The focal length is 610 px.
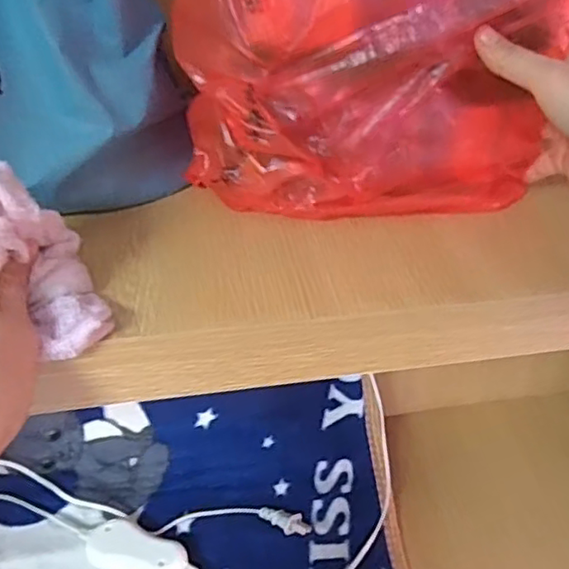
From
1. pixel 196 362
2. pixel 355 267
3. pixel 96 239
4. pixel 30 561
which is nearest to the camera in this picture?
pixel 196 362

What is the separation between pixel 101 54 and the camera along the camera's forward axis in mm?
383

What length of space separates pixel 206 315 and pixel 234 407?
36.9 centimetres

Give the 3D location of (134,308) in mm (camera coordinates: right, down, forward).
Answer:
(-76, 12, 324)

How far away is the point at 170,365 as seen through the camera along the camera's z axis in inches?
12.37

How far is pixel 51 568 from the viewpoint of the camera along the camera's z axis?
0.597 m

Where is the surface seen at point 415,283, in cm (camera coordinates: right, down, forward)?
(7.4, 0.0, 33.7)

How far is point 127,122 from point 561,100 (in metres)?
0.254

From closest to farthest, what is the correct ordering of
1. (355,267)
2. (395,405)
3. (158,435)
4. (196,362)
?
(196,362) < (355,267) < (158,435) < (395,405)

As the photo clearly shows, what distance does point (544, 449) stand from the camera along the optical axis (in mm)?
699

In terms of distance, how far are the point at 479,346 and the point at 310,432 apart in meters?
0.351

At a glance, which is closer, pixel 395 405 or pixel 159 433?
pixel 159 433

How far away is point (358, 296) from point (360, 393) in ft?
1.133

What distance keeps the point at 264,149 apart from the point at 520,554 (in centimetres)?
49.1

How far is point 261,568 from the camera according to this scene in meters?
0.579

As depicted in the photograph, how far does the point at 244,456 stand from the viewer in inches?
25.91

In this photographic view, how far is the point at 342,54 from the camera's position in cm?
34.5

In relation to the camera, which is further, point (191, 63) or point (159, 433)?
point (159, 433)

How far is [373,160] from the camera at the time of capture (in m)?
0.384

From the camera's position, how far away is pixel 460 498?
65.9 centimetres

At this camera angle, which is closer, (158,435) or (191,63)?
(191,63)

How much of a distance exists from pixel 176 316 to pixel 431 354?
0.140m

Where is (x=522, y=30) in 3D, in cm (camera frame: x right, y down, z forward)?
(14.0, -14.9, 34.0)
